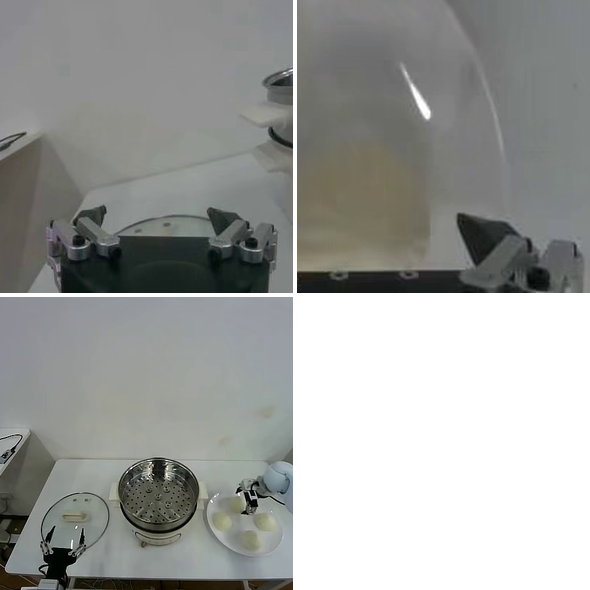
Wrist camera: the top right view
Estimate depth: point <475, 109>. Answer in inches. 10.7 inches
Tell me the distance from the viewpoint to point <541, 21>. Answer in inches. 12.0 inches
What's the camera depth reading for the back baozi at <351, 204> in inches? 9.9 inches
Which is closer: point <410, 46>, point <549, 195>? Point <410, 46>
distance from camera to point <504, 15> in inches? 11.5 inches
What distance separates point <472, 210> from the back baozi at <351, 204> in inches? 2.7 inches
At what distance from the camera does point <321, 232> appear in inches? 9.6 inches
